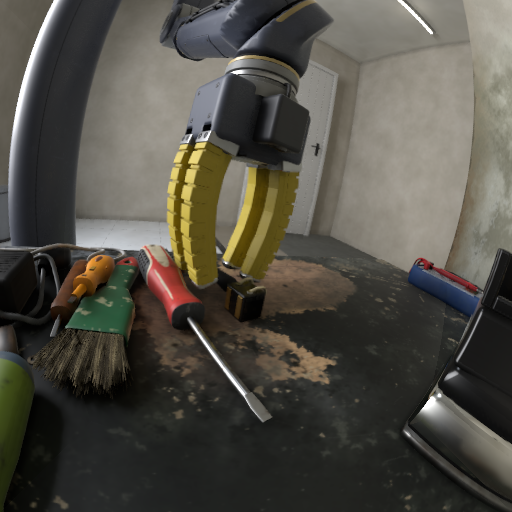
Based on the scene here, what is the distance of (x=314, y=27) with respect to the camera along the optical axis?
125 mm

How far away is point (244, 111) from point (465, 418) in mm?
219

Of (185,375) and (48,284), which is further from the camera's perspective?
(48,284)

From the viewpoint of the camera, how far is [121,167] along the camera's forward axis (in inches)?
75.16

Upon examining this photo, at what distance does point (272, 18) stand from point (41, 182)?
0.406m

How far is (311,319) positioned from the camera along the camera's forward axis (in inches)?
7.84

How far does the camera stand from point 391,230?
2.251 meters

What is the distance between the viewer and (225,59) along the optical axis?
1867 mm

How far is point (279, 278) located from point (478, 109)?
0.493m

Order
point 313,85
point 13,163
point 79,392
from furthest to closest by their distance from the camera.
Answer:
point 313,85 → point 13,163 → point 79,392

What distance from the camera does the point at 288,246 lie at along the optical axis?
7.176 ft

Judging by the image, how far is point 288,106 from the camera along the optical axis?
141mm

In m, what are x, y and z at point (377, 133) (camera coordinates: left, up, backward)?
(-1.399, 1.411, -2.333)

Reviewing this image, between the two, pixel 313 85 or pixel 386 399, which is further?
pixel 313 85

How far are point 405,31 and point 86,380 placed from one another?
3.094 metres

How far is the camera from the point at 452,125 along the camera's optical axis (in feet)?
4.881

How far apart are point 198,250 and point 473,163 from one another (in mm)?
485

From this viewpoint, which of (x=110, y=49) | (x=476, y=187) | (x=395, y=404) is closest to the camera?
(x=395, y=404)

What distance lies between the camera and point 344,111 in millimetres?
2565

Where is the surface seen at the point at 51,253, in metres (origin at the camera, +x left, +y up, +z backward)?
(0.192, 0.002, -0.173)

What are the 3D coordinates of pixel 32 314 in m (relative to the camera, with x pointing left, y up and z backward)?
(0.154, -0.040, -0.115)

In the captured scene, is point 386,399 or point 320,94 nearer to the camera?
point 386,399

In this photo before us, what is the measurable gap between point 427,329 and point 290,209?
0.190 meters
